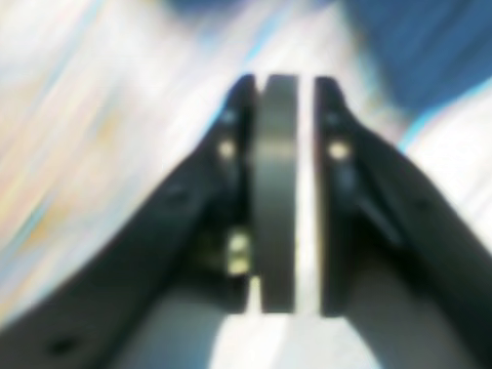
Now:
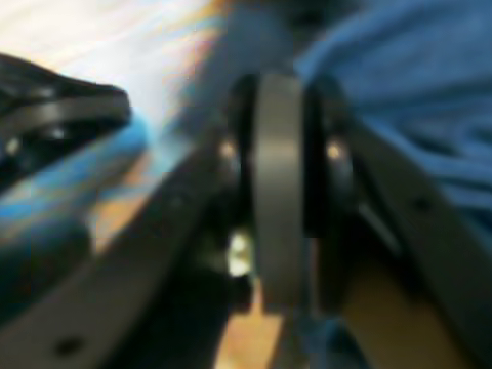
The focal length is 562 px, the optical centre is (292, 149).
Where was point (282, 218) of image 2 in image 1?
moved
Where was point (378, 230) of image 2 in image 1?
on the gripper
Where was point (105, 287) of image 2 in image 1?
on the gripper
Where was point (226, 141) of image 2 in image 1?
on the gripper
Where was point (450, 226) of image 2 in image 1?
on the gripper
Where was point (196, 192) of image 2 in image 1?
on the gripper
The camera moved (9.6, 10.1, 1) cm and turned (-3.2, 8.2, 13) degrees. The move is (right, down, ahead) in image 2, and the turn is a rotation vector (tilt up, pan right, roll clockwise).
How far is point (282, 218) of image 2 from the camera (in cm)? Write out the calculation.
Same point in image 1: it moved, so can't triangulate
Depth ≈ 9.6 cm
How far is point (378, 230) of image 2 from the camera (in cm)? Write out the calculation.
Same point in image 1: it moves with the camera, so can't triangulate
Depth ≈ 8.1 cm
